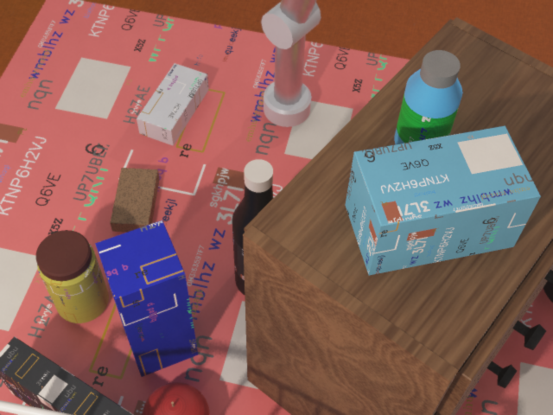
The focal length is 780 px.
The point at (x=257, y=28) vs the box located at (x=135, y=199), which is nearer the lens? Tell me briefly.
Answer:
It looks like the box located at (x=135, y=199) is nearer.
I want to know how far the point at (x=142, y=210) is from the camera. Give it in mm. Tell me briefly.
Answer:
About 1018 mm.
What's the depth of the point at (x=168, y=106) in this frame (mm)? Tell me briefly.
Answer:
Roughly 1101 mm.
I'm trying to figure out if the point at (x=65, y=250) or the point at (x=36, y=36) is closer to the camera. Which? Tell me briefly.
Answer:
The point at (x=65, y=250), it seems.
